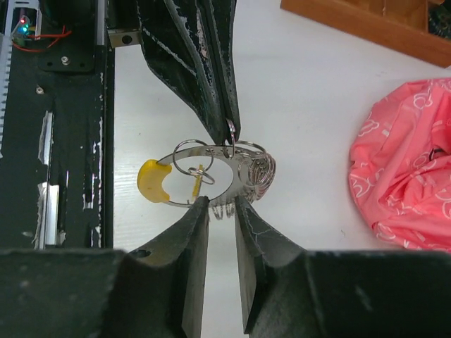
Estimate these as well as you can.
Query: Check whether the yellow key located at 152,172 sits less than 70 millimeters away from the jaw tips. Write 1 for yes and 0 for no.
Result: 1
